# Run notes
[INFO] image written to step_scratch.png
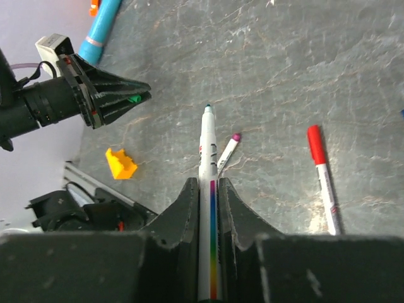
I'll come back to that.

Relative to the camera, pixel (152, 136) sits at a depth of 49.8 centimeters.
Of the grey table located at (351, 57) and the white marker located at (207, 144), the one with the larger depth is the grey table.
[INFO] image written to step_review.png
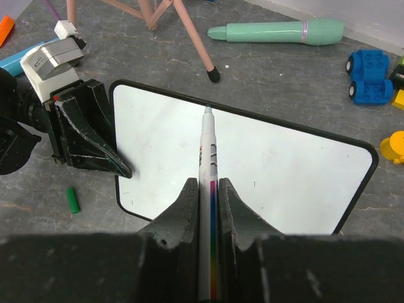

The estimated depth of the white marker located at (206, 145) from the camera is 15.8 centimeters.
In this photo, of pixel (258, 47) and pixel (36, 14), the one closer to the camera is pixel (258, 47).
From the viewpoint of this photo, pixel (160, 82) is 50.6 centimeters away.
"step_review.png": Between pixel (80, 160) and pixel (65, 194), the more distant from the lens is pixel (65, 194).
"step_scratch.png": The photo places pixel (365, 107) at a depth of 25.7 centimeters.
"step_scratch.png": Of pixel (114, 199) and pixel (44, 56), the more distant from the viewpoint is pixel (114, 199).
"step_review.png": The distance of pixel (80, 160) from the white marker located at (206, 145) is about 25.5 centimeters.
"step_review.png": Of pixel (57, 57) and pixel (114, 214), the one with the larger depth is pixel (114, 214).
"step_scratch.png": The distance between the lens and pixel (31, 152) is 71.0 centimeters.
